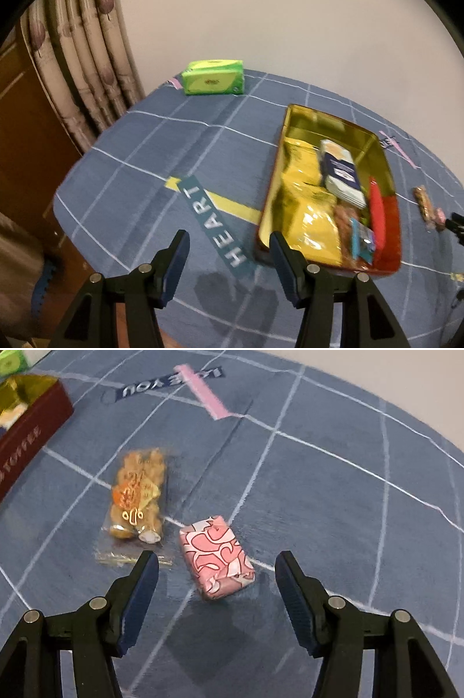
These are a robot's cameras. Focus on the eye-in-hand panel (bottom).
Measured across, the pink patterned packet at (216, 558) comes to 34 mm.
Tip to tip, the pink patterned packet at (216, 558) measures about 49 mm.
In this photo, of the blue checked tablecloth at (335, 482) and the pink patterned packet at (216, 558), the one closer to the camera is the pink patterned packet.
